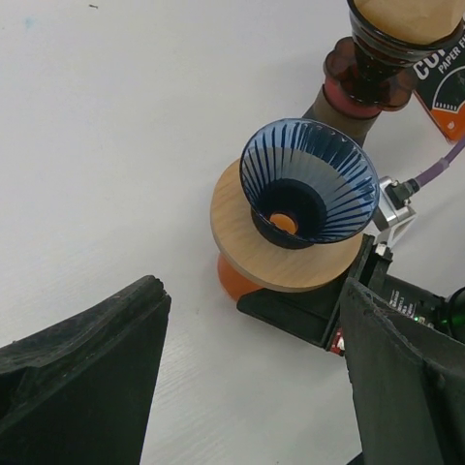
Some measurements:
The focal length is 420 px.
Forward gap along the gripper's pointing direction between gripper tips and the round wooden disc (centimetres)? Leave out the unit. 8.9
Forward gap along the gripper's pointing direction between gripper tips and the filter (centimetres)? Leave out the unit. 13.7
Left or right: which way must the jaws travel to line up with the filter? right
